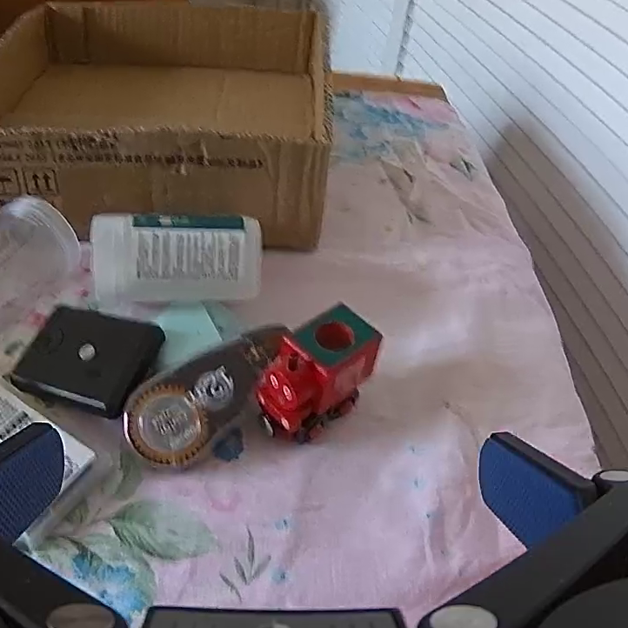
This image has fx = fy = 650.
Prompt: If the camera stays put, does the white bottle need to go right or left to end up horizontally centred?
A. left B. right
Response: B

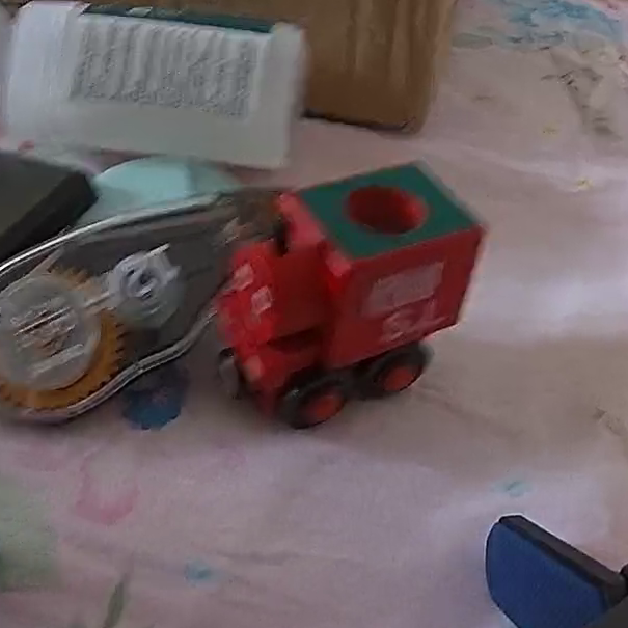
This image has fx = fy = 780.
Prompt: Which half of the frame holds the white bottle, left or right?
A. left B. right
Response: A

